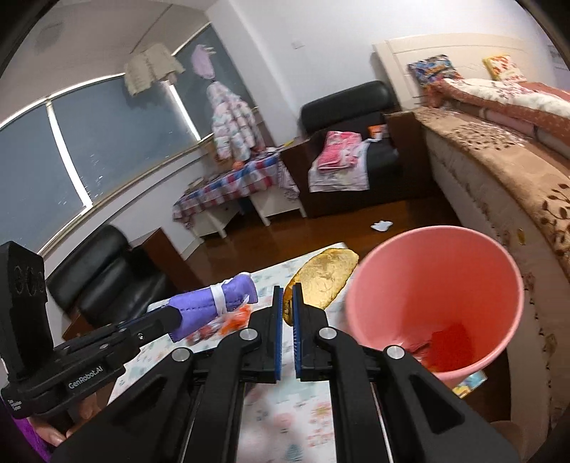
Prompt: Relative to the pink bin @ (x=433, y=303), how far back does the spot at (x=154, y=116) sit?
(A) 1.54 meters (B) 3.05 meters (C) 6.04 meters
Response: (A) 1.54 meters

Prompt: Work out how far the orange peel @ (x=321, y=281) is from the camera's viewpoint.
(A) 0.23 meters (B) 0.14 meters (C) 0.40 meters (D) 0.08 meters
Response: (B) 0.14 meters

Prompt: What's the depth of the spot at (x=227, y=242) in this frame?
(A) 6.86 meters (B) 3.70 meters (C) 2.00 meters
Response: (C) 2.00 meters

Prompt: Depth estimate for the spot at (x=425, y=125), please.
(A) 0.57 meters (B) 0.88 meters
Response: (B) 0.88 meters

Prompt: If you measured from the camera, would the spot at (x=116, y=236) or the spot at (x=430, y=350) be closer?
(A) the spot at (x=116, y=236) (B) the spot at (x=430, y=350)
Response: (B) the spot at (x=430, y=350)

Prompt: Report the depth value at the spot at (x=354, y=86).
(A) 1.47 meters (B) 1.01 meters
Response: (A) 1.47 meters

